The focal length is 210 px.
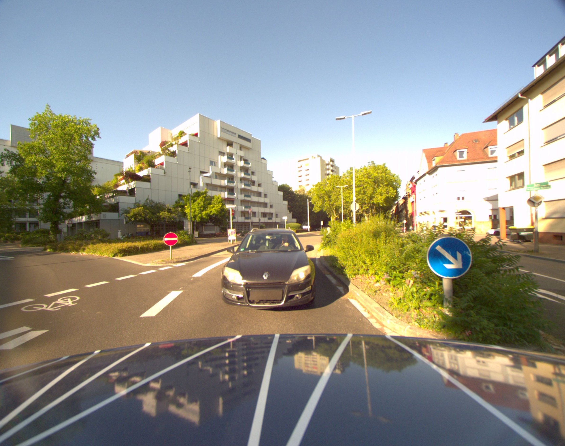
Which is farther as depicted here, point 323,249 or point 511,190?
point 511,190

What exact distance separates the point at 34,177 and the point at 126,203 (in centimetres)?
1119

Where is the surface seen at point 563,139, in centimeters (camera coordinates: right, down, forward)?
(1903, -560, 1515)

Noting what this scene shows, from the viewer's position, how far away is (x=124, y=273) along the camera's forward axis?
763 cm

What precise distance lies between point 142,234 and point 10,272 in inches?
1091

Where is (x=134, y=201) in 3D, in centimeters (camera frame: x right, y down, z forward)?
(-2479, -352, 3532)

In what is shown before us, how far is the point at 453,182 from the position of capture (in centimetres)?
3663

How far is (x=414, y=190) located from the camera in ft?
186

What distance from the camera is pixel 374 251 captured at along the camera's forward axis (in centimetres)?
576

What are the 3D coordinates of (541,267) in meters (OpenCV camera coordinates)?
(10.53, 1.83, 9.00)

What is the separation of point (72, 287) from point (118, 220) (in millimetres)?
33994

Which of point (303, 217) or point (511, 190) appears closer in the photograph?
point (511, 190)

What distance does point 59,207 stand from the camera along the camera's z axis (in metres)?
26.5

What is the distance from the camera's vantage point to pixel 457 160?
36365 millimetres

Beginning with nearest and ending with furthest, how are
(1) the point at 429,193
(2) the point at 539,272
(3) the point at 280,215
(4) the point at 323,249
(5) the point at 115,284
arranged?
(5) the point at 115,284, (2) the point at 539,272, (4) the point at 323,249, (1) the point at 429,193, (3) the point at 280,215

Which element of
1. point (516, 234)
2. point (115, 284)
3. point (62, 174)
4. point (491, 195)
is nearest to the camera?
point (115, 284)

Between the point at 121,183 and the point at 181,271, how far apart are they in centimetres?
4398

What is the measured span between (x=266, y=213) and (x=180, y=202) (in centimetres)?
2676

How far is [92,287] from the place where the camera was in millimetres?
6021

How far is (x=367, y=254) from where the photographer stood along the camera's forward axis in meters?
5.46

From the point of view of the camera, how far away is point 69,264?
9.92 m

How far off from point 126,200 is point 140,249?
90.8 ft

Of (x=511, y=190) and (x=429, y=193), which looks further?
(x=429, y=193)
